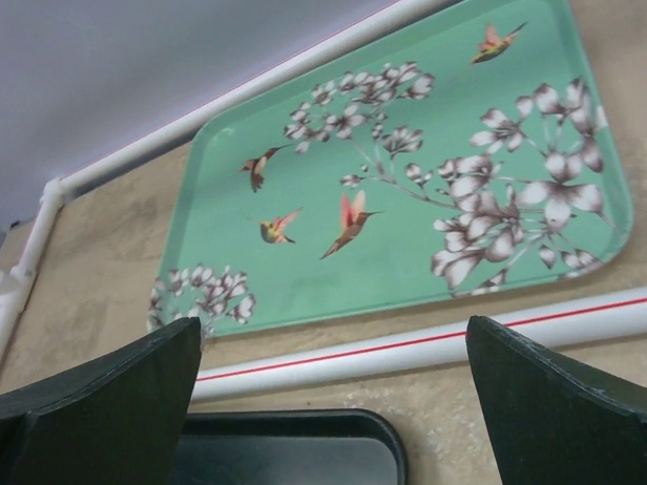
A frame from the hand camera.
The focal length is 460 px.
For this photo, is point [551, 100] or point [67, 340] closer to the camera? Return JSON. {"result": "point [551, 100]"}
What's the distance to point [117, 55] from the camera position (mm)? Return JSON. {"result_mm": 571}
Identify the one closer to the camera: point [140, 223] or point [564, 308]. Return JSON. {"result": "point [564, 308]"}
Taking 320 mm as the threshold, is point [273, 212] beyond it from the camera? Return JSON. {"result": true}
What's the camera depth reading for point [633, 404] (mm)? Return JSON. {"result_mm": 72}
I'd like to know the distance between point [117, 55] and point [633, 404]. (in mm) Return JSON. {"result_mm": 640}
